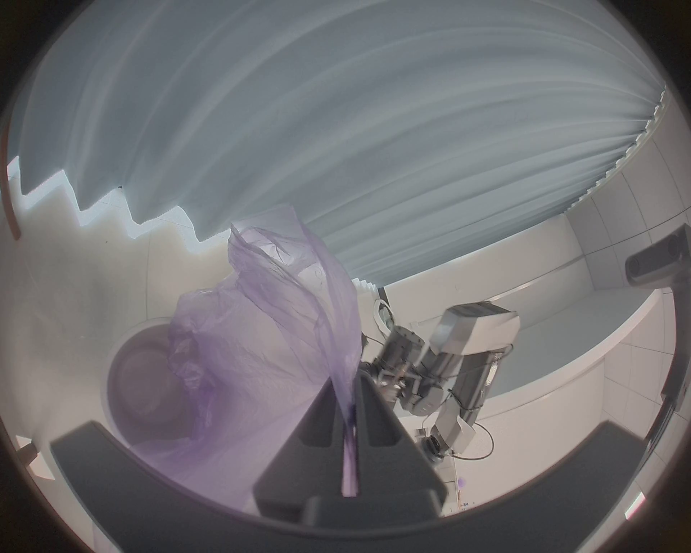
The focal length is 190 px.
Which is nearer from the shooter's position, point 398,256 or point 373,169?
point 373,169

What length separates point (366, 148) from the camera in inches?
16.81

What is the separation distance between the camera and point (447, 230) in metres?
1.031

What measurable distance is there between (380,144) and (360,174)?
100 millimetres

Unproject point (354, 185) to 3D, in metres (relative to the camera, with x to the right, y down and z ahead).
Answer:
(0.025, -0.264, 0.506)

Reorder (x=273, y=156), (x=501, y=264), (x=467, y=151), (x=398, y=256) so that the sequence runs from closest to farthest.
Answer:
(x=273, y=156)
(x=467, y=151)
(x=398, y=256)
(x=501, y=264)

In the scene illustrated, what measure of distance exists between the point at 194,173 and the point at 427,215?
0.865m

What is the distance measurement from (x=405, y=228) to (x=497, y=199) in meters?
0.524

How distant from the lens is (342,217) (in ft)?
2.257

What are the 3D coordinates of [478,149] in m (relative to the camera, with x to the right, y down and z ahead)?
(0.410, -0.393, 0.423)

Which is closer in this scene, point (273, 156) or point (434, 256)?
point (273, 156)

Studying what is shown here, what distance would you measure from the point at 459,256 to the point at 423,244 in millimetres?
939

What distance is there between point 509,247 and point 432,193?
174.2 cm

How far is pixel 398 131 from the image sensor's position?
1.282 feet

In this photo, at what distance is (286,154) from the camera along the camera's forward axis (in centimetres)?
32.8

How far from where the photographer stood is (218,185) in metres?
0.373

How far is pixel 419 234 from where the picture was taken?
99.3cm

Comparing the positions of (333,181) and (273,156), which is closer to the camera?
(273,156)

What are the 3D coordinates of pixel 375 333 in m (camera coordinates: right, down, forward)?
(0.283, 0.546, 1.737)

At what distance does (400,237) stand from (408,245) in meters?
0.179

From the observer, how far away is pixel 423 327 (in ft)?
6.622

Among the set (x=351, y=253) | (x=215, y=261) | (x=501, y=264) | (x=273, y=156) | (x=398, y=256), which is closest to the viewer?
(x=273, y=156)

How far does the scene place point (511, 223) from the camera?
3.843 ft
